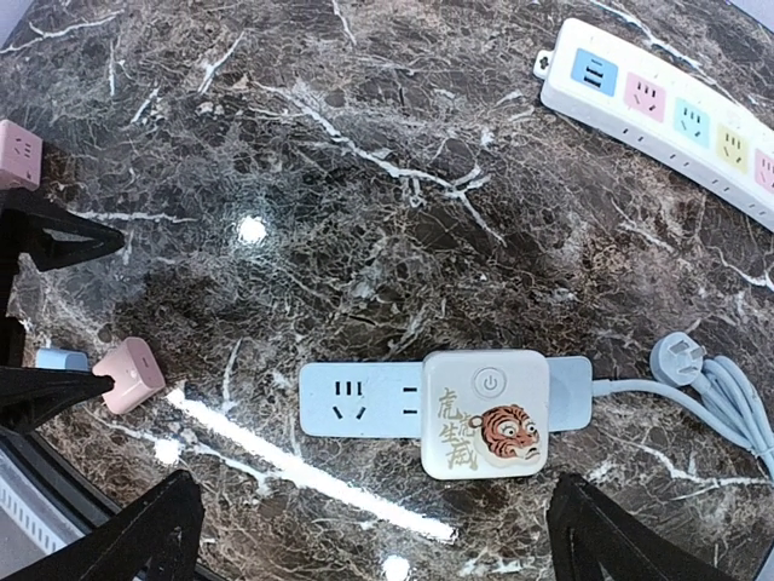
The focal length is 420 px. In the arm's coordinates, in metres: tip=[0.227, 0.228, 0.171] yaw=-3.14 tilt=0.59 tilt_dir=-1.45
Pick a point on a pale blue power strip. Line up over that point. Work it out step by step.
Pale blue power strip: at (351, 400)
Going straight down, the gripper lands at: (397, 416)
Offset right in the picture ~ -0.026 m
Offset up in the picture ~ 0.009 m
Picture right, in the arm's axes = (cos(yaw), sin(yaw)) = (cos(-3.14), sin(-3.14)) = (-1.000, -0.002)
Picture up, in the arm's axes = (-sin(yaw), cos(yaw)) = (0.002, -1.000)
Move = offset right * picture right + offset up * picture up = -0.026 * (-1.000, -0.002) + 0.009 * (0.002, -1.000) = (0.026, -0.009) m
New position = tip + move = (0.227, 0.228) + (0.026, -0.009) = (0.253, 0.219) m
Distance to move = sqrt(0.026**2 + (-0.009)**2) = 0.028 m
Lined up to begin with (within 0.02 m)? 0.028 >= 0.02, so no
